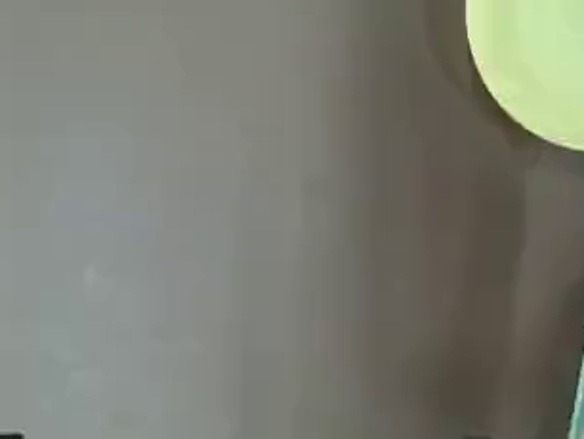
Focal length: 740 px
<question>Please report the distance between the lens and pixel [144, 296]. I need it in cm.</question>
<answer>It's about 51.0 centimeters away.</answer>
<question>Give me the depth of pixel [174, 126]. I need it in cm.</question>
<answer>It's roughly 49.0 centimeters from the lens.</answer>
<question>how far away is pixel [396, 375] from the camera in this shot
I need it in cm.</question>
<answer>Its depth is about 52.3 centimeters.</answer>
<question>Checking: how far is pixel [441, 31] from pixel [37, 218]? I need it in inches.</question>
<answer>Just about 11.7 inches.</answer>
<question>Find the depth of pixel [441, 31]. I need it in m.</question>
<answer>Around 0.482 meters.</answer>
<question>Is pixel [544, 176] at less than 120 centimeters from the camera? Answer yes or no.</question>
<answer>Yes</answer>
